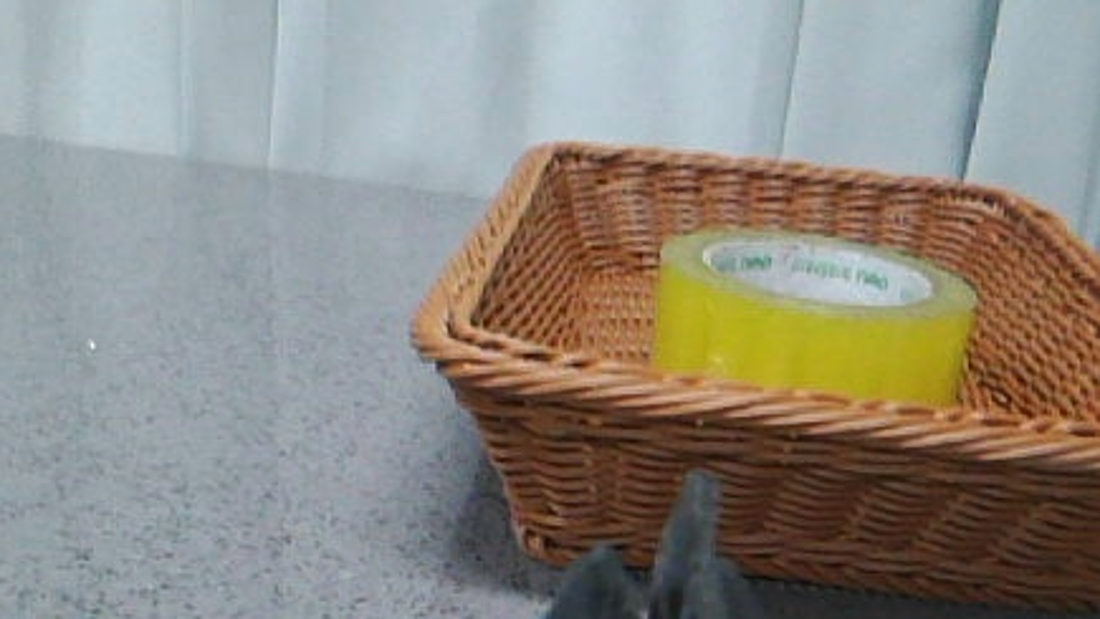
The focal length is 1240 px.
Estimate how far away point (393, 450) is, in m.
0.406
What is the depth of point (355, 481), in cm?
38.0
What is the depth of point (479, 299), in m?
0.357
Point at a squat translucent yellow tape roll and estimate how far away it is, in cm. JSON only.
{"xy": [772, 306], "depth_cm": 38.8}
